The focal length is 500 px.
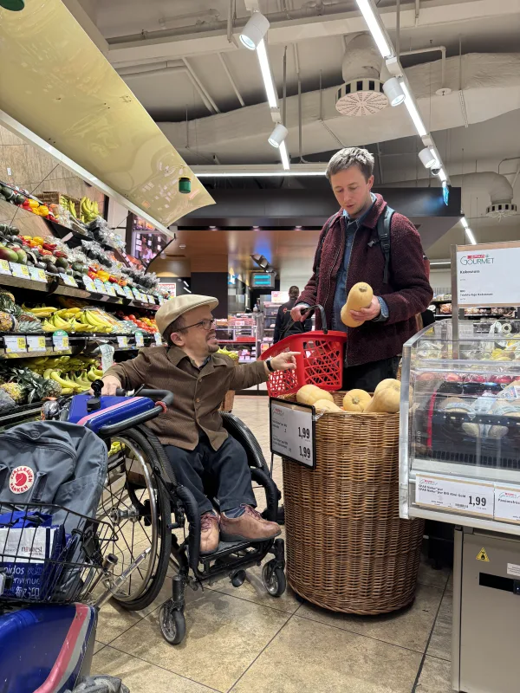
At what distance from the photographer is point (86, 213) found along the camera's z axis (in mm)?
4770

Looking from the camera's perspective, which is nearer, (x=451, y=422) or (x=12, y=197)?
(x=451, y=422)

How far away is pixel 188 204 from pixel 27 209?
6.47ft

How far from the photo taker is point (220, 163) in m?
9.57

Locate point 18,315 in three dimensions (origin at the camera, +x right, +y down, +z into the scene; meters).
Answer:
(-1.37, -0.17, 2.86)

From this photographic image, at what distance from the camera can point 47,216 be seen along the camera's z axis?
3.72 meters

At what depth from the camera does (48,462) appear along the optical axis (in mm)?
1272

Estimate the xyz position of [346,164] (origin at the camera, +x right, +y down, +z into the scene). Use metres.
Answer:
(0.35, -0.75, 2.06)

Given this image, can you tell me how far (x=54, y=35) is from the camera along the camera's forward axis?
236 cm

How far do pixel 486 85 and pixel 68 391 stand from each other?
6.11 metres

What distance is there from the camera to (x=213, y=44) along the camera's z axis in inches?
205

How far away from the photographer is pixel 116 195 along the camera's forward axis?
4.29 meters

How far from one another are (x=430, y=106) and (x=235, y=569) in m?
6.75

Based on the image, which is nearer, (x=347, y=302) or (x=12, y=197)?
(x=347, y=302)

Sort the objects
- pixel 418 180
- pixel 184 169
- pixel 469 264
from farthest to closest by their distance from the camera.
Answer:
pixel 418 180, pixel 184 169, pixel 469 264

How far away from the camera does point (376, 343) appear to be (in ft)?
6.91

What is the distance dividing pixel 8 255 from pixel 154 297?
2.40m

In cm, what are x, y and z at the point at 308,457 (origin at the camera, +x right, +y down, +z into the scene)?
(18, 41, 185)

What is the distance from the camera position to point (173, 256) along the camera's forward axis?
1291 centimetres

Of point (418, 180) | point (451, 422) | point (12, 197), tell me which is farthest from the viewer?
point (418, 180)

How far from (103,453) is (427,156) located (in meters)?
6.82

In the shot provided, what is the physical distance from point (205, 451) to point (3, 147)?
122 inches

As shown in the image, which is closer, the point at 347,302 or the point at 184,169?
the point at 347,302
